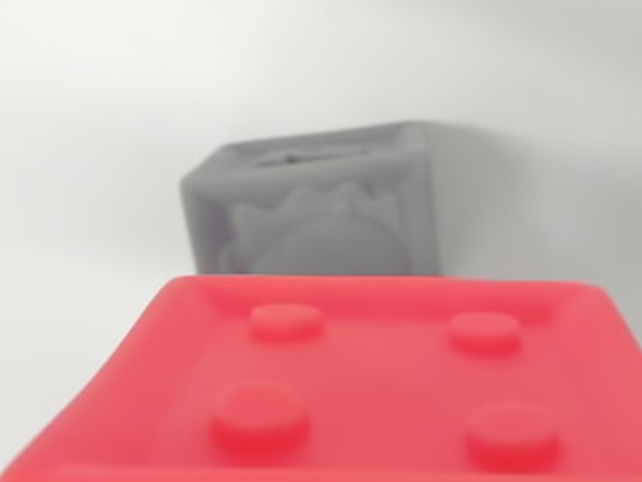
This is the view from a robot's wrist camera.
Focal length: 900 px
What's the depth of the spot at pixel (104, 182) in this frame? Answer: It's 25.6 cm away.
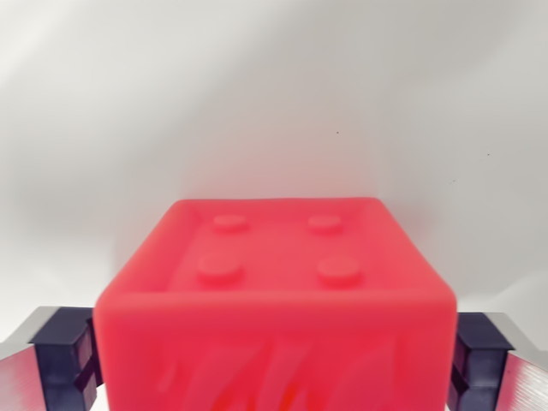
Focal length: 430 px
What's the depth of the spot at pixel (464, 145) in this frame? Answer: It's 10.8 cm away.
